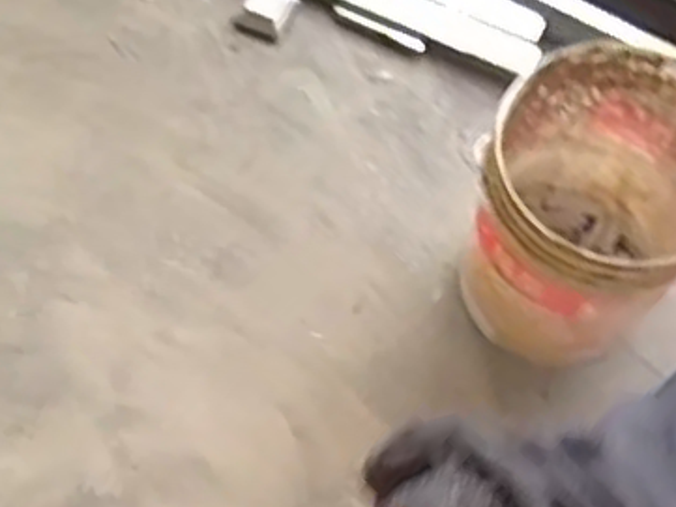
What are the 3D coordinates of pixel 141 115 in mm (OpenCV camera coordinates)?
(-303, -212, 1630)

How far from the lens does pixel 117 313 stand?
1.482 meters

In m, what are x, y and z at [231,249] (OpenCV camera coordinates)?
(-0.158, -0.005, 1.557)

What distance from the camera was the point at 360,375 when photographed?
1454 millimetres

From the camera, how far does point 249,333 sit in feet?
4.927

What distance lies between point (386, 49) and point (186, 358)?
597mm

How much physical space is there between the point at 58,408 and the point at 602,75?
82.5cm

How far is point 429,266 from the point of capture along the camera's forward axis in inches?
60.54

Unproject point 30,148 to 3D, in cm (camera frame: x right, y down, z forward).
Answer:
(-46.3, -15.8, 158.8)

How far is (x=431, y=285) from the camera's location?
1526 mm

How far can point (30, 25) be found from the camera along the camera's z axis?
170.2cm

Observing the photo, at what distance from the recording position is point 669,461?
301mm

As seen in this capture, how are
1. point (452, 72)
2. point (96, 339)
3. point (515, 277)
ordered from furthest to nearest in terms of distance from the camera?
point (452, 72) > point (96, 339) > point (515, 277)

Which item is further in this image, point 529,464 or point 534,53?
point 534,53

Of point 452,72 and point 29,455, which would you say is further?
point 452,72

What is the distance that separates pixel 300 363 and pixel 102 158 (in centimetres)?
43.8

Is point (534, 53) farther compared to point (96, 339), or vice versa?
point (534, 53)

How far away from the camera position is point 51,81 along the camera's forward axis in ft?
5.464

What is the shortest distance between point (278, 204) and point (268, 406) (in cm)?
32.8

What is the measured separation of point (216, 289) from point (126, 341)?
0.151 m

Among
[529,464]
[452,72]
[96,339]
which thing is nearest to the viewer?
[529,464]

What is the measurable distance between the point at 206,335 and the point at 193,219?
188 mm

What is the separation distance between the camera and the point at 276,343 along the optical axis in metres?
1.503
